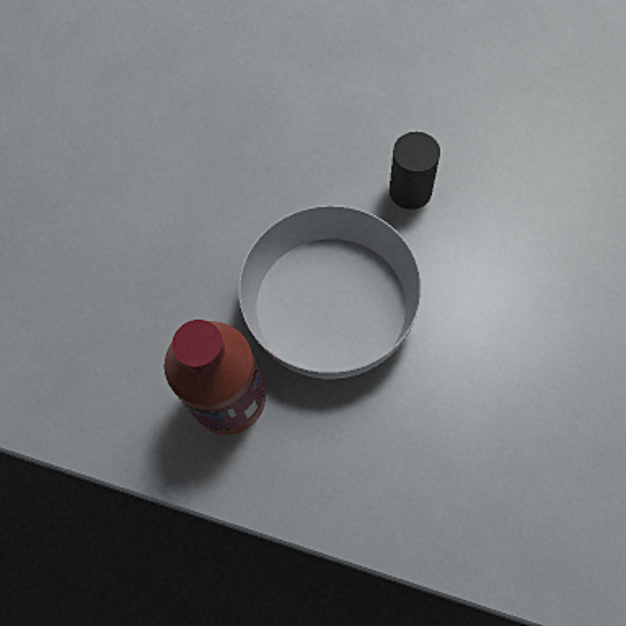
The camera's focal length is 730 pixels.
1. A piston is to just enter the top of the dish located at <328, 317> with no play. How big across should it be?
134 mm
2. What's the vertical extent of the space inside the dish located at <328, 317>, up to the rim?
39 mm
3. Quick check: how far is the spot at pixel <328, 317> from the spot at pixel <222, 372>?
142 mm
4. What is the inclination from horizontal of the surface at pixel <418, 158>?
0°
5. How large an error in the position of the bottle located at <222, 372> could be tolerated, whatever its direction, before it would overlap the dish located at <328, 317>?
11 mm
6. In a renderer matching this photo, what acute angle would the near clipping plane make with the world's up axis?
68°
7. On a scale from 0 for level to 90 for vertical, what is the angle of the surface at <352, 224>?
79°
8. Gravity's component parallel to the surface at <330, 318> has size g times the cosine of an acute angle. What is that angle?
90°
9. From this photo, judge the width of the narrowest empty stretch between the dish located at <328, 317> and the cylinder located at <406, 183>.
39 mm
